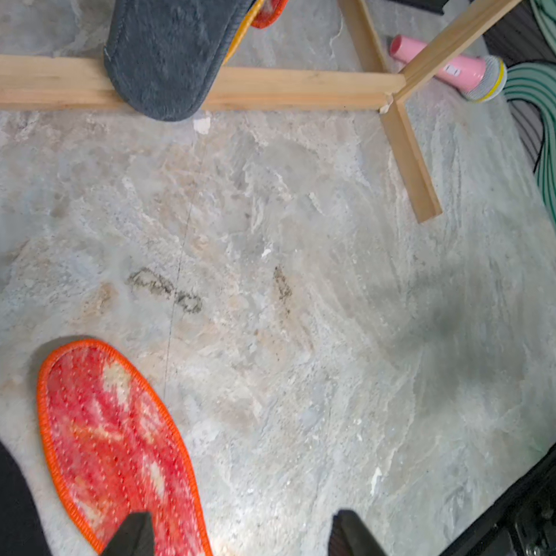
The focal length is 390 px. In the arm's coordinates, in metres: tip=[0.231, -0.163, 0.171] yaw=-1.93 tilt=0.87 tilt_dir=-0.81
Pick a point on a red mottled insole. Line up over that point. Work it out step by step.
Red mottled insole: pixel (116, 454)
Where the gripper would land: (116, 471)
Error right in the image ≈ -0.001 m
Error up in the image ≈ 0.009 m
Image right, in the arm's axes = (cos(yaw), sin(yaw)) = (cos(-1.93), sin(-1.93)) = (-0.352, -0.936)
Image up, in the arm's axes = (-sin(yaw), cos(yaw)) = (0.936, -0.352)
Move = error right × image right + error up × image up = -0.001 × (-0.352, -0.936) + 0.009 × (0.936, -0.352) = (0.009, -0.002) m
Target = tip + move = (0.231, -0.163) + (0.009, -0.002) = (0.240, -0.165) m
Distance to move = √(0.009² + (-0.002)²) = 0.009 m
Lined up already (within 0.02 m)? 0.009 < 0.02, so yes
